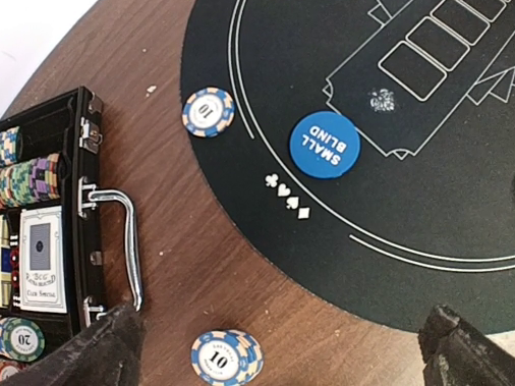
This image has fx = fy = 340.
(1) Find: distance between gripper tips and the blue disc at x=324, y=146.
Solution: 15.7 cm
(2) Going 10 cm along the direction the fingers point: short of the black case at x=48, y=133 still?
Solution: Yep
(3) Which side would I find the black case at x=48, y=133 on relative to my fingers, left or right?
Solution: Left
